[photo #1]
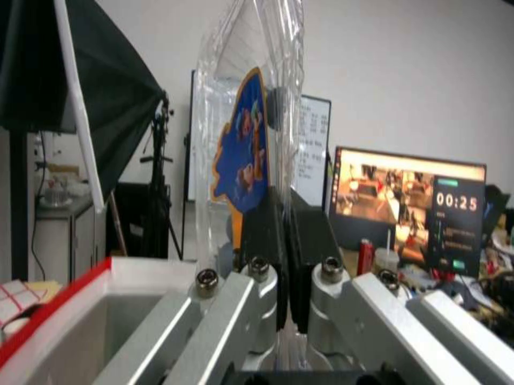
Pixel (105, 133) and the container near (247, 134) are 108.7 cm apart.
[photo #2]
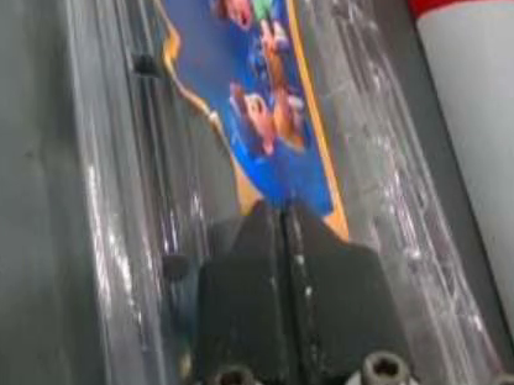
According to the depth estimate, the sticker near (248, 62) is 16.7 cm from the camera.
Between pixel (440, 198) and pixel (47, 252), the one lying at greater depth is pixel (440, 198).
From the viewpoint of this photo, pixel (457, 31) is 30.8 cm away.
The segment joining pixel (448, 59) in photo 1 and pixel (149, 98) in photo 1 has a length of 330.9 cm.
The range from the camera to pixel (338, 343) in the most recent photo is 10.5 cm.
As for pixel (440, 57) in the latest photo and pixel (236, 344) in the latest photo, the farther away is pixel (440, 57) in the latest photo.
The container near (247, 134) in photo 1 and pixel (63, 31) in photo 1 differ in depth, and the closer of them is the container near (247, 134) in photo 1.
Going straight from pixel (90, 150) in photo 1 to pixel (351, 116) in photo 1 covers 259.5 cm.
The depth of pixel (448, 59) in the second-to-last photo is 293.2 cm.
